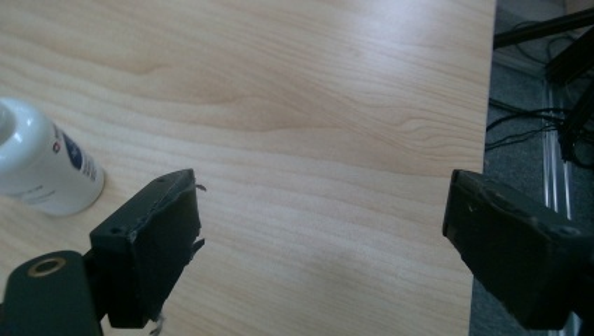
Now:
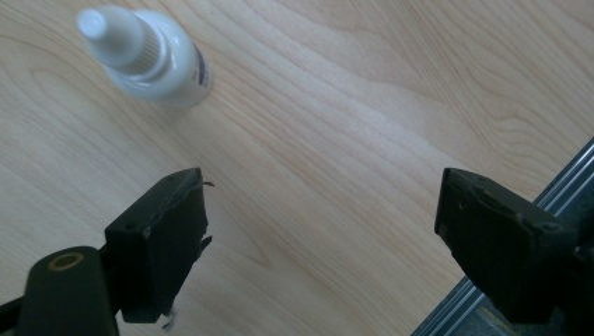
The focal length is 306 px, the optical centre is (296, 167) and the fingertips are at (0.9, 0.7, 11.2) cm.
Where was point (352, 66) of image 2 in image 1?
[242, 126]
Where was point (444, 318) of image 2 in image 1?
out of view
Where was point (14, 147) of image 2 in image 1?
out of view
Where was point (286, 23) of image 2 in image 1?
[169, 112]
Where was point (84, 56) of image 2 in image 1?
out of view
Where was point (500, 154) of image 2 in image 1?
[420, 152]
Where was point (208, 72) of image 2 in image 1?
[90, 163]
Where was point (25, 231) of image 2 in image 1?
out of view
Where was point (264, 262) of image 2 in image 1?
out of view
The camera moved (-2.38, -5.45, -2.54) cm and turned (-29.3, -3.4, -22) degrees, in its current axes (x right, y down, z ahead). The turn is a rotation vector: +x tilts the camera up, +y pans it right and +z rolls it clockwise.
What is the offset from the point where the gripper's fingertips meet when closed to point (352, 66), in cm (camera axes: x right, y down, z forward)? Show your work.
Same point in image 1: (242, 126)
Lens distortion: small
Corrected for the turn = (242, 126) rotated by (29.3, 3.4, 22) degrees = (308, -78)
Parallax in y = -78 - 66 = -144 px
Pixels from centre = -78 - 167 = -245 px
Depth = (focal length * move down - pixels from centre * move ahead) / parallax = (306 * (-5.45) - (-245) * (-2.54)) / (-144) = (-1667.7 - 622.3) / (-144) = -2290 / (-144) = 15.9 cm
Right of the camera = (x - centre x) * depth / focal length = (352 - 296) * 15.9 / 306 = 2.9 cm
Down from the camera = (y - centre y) * depth / focal length = (66 - 167) * 15.9 / 306 = -5.2 cm
From the fingertips = (right, down, depth) - fingertips = (2.9, -5.2, 15.9) - (0.9, 0.7, 11.2) = (2.0, -5.9, 4.7) cm
Between the fingers? no
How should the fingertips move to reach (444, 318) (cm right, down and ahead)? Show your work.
Same point in image 1: out of view, so can't triangulate
Estimated depth ≈ 18.5 cm
Right of the camera ≈ 9.1 cm
Down from the camera ≈ 9.2 cm
From the fingertips = (right, down, depth) - fingertips = (9.1, 9.2, 18.5) - (0.9, 0.7, 11.2) = (8.2, 8.5, 7.3) cm
Between the fingers? no
